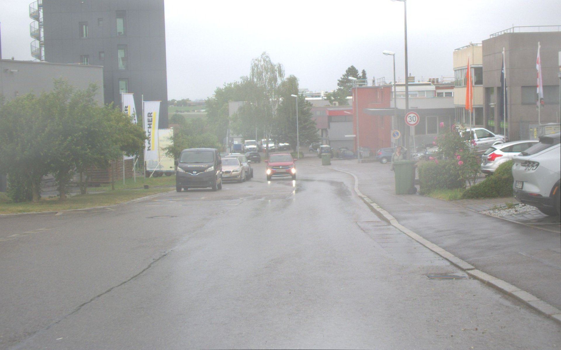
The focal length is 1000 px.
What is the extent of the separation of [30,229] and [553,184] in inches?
414

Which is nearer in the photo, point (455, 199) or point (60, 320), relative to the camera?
point (60, 320)

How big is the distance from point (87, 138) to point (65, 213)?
5.02m

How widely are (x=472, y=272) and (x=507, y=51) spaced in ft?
197

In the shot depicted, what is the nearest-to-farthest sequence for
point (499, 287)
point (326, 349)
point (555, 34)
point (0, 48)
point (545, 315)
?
1. point (326, 349)
2. point (545, 315)
3. point (499, 287)
4. point (0, 48)
5. point (555, 34)

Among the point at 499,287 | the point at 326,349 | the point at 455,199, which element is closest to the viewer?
the point at 326,349

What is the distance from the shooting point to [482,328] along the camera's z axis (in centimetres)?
854

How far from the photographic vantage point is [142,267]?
13.3 meters

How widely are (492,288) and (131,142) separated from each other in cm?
2746

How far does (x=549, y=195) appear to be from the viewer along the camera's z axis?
16682mm

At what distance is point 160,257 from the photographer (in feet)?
48.3

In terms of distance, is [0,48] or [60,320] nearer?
[60,320]

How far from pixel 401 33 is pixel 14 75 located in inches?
999

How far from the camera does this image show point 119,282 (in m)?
12.0

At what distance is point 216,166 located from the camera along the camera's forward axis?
4152cm

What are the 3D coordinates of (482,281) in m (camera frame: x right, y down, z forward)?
(2.37, 1.28, 11.64)

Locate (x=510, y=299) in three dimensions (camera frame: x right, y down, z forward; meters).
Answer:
(2.31, 1.27, 9.97)

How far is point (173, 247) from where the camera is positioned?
16.1 meters

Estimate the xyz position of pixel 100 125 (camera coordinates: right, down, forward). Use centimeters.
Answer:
(-546, -141, 3067)

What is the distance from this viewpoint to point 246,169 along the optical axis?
5587 centimetres

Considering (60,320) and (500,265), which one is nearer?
(60,320)

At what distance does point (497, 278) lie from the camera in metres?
11.4

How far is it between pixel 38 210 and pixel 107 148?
4.17m
